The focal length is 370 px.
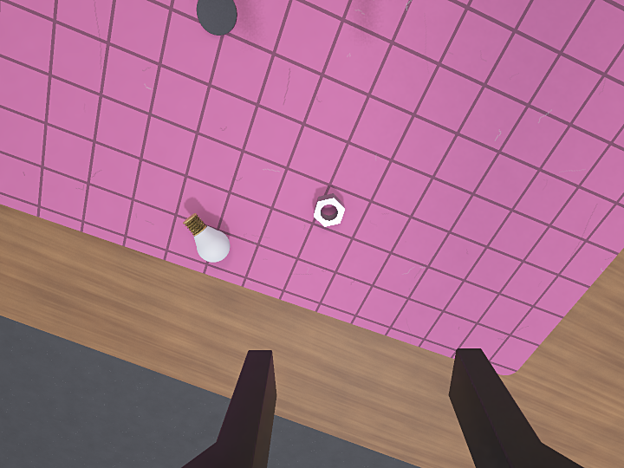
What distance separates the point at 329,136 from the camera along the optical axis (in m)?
0.243

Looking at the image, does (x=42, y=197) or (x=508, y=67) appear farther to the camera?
(x=42, y=197)

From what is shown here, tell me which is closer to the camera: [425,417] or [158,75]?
[158,75]

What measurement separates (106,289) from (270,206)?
15.7 cm

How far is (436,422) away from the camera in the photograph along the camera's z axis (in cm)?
35.9

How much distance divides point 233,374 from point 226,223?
0.501 feet

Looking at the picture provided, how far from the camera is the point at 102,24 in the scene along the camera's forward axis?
0.219 metres

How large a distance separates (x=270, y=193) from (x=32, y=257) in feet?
0.652

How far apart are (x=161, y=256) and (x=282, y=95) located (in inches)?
5.97

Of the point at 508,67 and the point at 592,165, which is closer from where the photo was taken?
the point at 508,67

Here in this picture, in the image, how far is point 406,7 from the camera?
21.1 cm

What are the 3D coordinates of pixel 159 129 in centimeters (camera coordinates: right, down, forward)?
(-10.1, -6.9, 24.4)

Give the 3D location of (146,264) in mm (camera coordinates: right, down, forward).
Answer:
(-130, 24, 292)

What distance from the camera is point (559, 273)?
28.2 cm

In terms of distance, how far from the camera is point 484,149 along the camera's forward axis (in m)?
0.244

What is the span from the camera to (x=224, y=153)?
0.820ft

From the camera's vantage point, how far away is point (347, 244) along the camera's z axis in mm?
277
